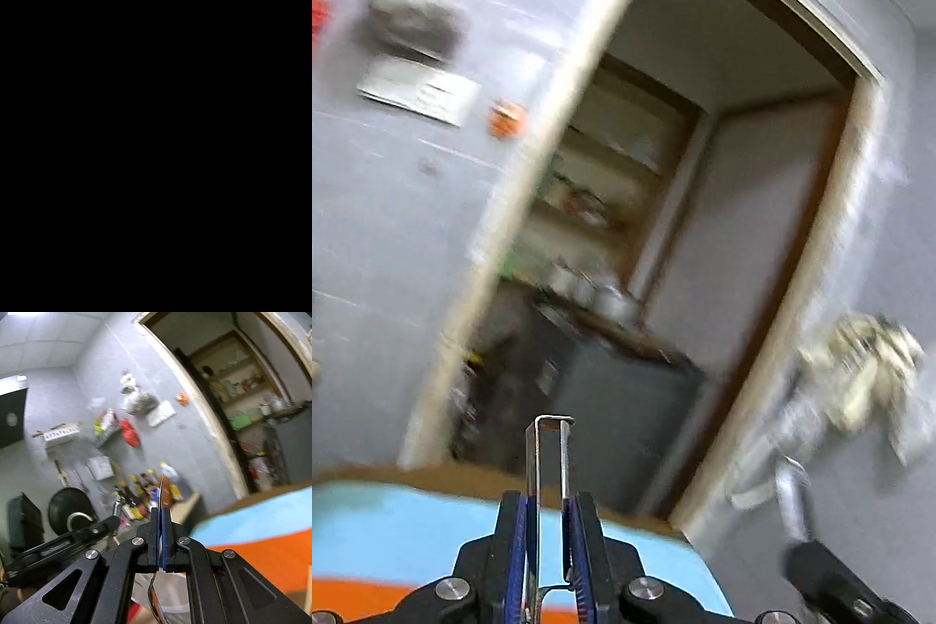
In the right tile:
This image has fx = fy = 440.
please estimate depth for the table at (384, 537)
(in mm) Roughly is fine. Roughly 328 mm
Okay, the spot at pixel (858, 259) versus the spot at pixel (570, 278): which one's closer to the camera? The spot at pixel (858, 259)
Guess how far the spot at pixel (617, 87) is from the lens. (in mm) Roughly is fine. Roughly 2014 mm
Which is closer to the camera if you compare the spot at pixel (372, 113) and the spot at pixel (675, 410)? The spot at pixel (372, 113)
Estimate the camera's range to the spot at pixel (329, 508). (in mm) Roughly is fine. Roughly 332 mm
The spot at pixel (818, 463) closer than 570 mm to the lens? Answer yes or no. No
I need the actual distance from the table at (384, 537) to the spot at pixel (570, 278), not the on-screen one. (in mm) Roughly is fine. Roughly 1743 mm
